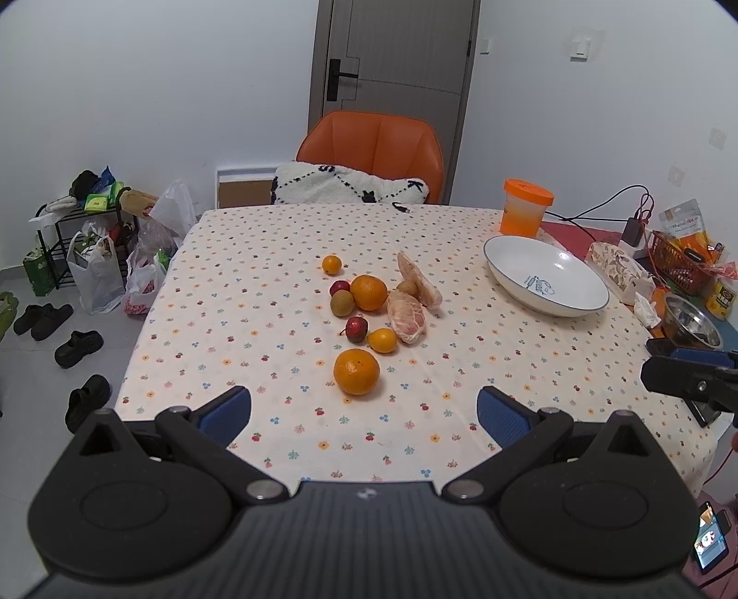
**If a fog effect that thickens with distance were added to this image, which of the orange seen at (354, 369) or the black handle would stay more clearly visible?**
the orange

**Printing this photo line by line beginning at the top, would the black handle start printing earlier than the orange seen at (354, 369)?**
yes

